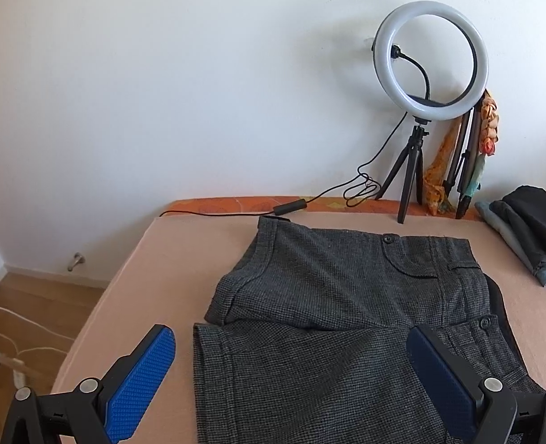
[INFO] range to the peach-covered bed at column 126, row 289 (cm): 39.2
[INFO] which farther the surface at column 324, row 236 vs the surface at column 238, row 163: surface at column 238, row 163
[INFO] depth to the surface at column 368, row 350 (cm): 25.5
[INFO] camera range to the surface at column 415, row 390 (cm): 21.7
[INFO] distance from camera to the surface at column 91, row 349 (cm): 28.9
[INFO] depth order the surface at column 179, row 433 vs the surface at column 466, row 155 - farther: surface at column 466, row 155
